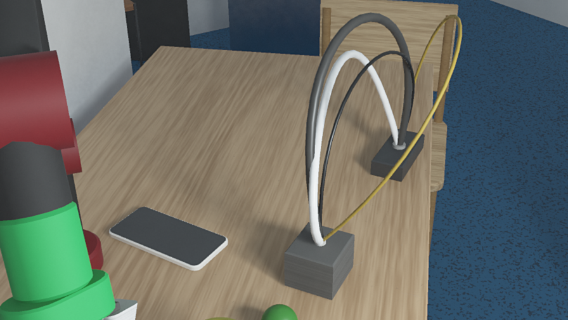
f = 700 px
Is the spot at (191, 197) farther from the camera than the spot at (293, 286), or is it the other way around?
The spot at (191, 197).
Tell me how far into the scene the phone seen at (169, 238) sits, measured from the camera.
96.2 cm.
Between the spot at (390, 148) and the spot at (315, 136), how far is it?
32.8 cm.
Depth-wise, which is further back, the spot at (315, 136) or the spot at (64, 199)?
The spot at (315, 136).
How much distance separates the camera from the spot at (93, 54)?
145.5 cm.
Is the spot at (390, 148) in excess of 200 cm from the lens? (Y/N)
N.
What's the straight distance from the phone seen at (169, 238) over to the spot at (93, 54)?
63.6 cm.
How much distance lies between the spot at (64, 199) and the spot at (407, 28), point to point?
184.9 cm.
